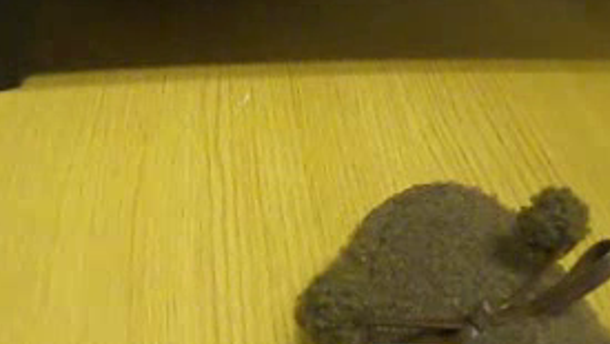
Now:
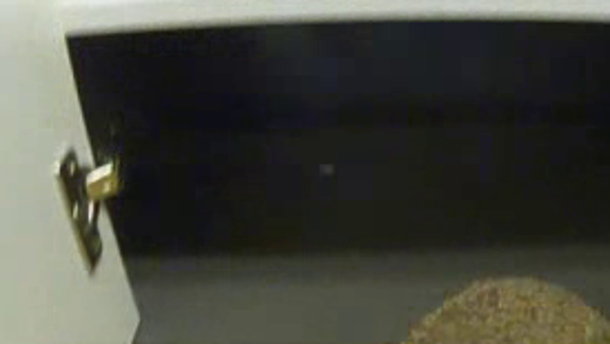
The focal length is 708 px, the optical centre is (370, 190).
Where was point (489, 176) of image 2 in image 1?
out of view
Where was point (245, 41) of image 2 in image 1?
out of view
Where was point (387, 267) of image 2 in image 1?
out of view
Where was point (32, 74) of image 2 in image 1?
out of view
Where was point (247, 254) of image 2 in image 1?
out of view
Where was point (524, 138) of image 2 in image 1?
out of view
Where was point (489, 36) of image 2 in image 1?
out of view
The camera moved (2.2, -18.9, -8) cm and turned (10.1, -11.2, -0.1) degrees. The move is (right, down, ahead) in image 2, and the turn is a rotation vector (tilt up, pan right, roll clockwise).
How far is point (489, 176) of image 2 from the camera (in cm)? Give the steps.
Match in image 1: out of view, so can't triangulate
Depth by eye ≈ 50.7 cm
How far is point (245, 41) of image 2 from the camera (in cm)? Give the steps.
Match in image 1: out of view, so can't triangulate
Depth by eye ≈ 54.4 cm
